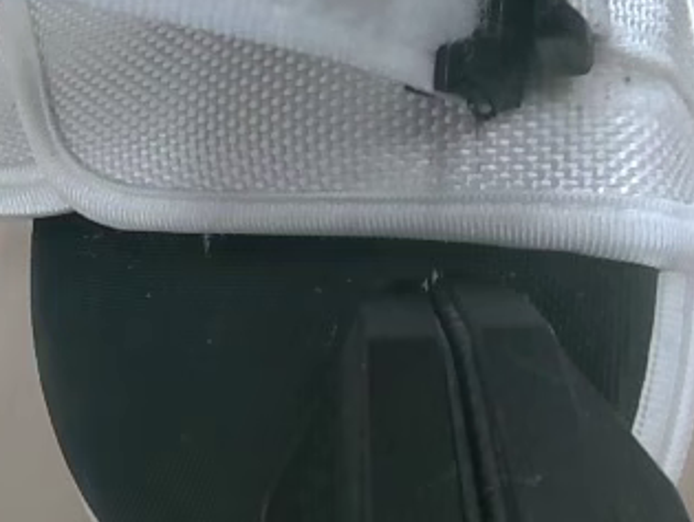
Seen from the camera, the surface at (386,106) lies at a depth of 97 millimeters.
In this image, the depth of the surface at (664,126) is roughly 95 millimeters.
In this image, the depth of the surface at (648,194) is roughly 91 millimeters.
From where the picture was taken, the surface at (582,289) is about 92 millimeters away.
From the lens, the surface at (300,115) is about 101 millimeters away.
The camera is separated from the surface at (252,104) by 104 millimeters.
The surface at (133,179) sits 108 millimeters from the camera.
